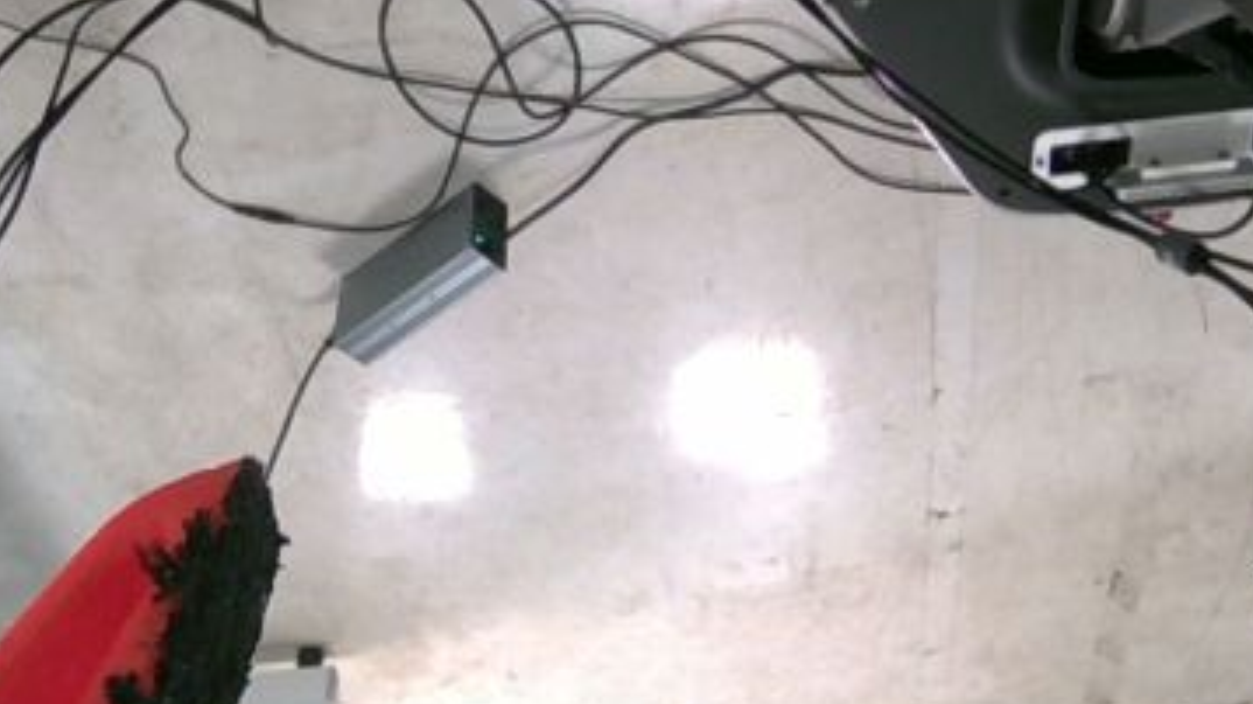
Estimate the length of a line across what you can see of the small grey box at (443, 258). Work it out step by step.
Actual size ≈ 22.7 cm
Opposite edges: (332, 336), (504, 216)
Apparent size = √((504 − 332)² + (336 − 216)²) = 210 px
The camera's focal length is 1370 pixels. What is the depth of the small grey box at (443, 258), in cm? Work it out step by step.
Distance = focal length × actual size ÷ apparent size = 1370 × 22.7 ÷ 210 = 148.1 cm
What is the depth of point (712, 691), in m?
2.19
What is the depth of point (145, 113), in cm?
136.0
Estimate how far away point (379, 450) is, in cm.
173.7
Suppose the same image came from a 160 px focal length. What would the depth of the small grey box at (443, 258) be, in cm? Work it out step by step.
Distance = focal length × actual size ÷ apparent size = 160 × 22.7 ÷ 210 = 17.3 cm
